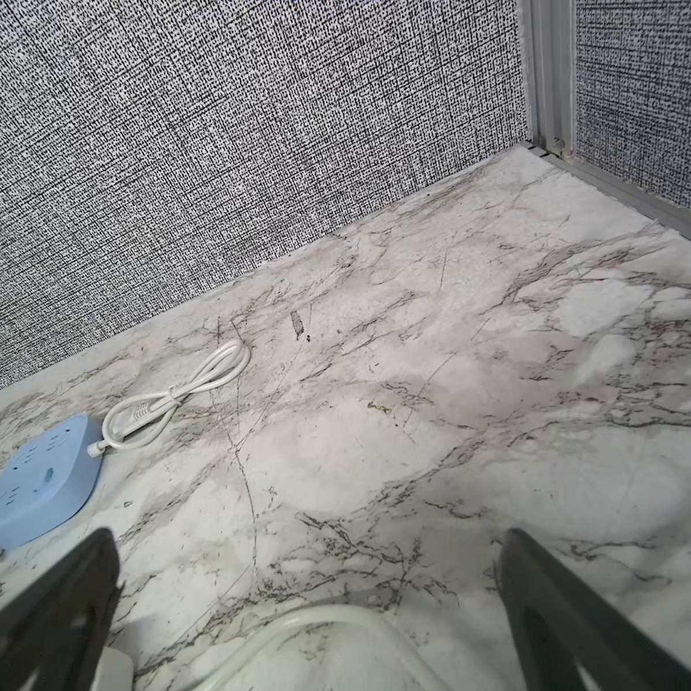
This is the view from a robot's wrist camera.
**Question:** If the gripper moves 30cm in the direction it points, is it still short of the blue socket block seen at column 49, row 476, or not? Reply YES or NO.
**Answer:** NO

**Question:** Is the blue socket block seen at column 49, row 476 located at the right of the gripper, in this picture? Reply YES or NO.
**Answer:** NO

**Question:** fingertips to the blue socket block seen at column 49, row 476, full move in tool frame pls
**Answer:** left: 23.3cm, down: 16.5cm, forward: 18.6cm

